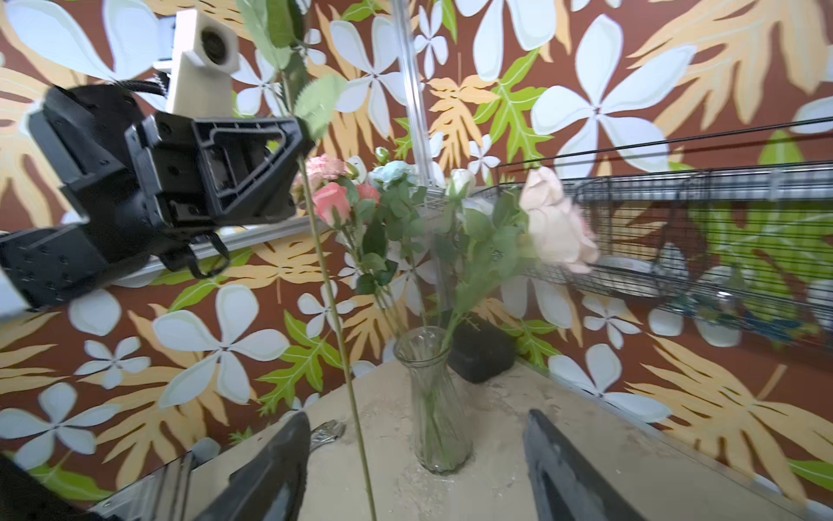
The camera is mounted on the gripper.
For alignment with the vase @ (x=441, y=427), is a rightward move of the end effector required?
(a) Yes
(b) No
(a)

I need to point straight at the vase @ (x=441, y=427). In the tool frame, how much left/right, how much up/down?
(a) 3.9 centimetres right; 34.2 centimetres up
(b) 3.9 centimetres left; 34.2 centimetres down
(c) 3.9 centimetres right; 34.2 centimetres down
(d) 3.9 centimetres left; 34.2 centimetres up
(c)

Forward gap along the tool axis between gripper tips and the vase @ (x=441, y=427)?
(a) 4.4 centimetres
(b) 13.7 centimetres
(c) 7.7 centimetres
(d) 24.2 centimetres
(d)

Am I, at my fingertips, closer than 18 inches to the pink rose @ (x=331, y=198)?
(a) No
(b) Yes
(b)

